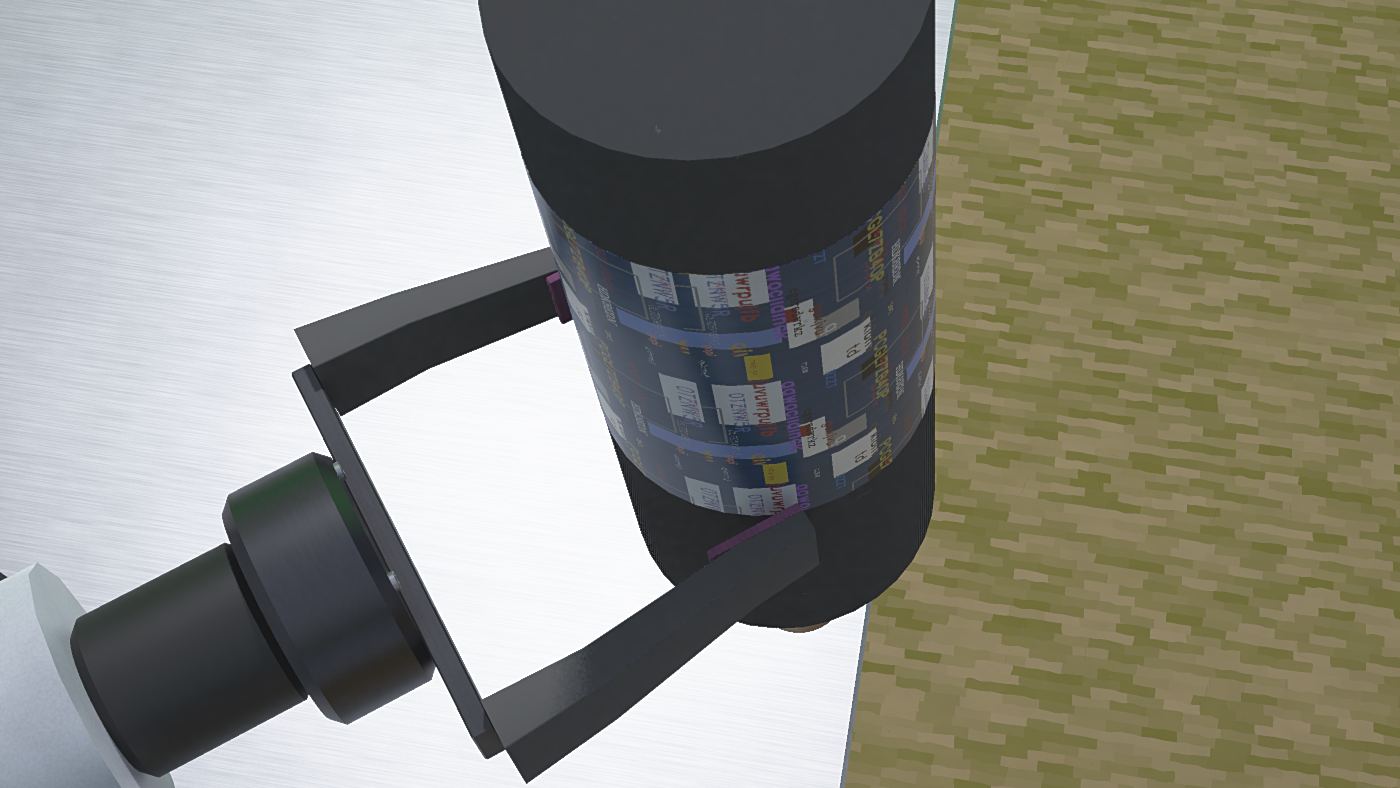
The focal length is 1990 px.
Input: What depth does the camera see the bottle at column 746, row 264 at (centimeters)? Leave out the unit.
Output: 39.3
Input: Tell me how far into the scene the spot at column 829, row 455 sits, measured from the camera. Answer in centimeters. Leave out the unit.
Output: 47.5
Input: The bottle at column 746, row 264 from the spot at column 939, row 448, distance (centimeters)? Leave out the unit.
Output: 146.5
Input: In this picture, how far from the camera is the spot at column 643, row 213 (centimeters)? Leave out the unit.
Output: 38.1
Input: Please tell me the depth of the spot at column 939, row 448 as seen from the camera. Answer in centimeters. Leave out the unit.
Output: 184.1
